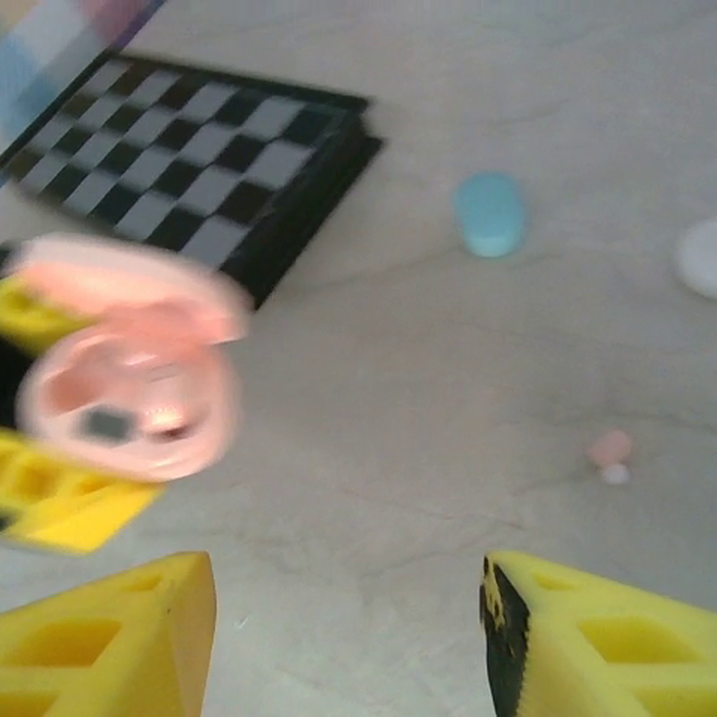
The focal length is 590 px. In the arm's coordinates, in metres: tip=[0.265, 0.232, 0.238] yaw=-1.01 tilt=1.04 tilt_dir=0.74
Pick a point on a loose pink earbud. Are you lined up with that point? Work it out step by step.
Loose pink earbud: pixel (608, 448)
Going straight down, the gripper lands at: (485, 673)
Gap right in the picture: about 0.076 m
Gap up in the picture: about 0.099 m
Picture right, in the arm's axes = (cos(yaw), sin(yaw)) = (cos(-1.01), sin(-1.01)) = (0.532, -0.847)
Picture up, in the arm's axes = (-sin(yaw), cos(yaw)) = (0.847, 0.532)
Move = gap right * picture right + gap up * picture up = 0.076 * (0.532, -0.847) + 0.099 * (0.847, 0.532) = (0.124, -0.012) m
Target = tip + move = (0.265, 0.232) + (0.124, -0.012) = (0.389, 0.220) m
Distance to move = sqrt(0.124^2 + (-0.012)^2) = 0.125 m
Lined up (within 0.02 m)? 0.125 >= 0.02, so no
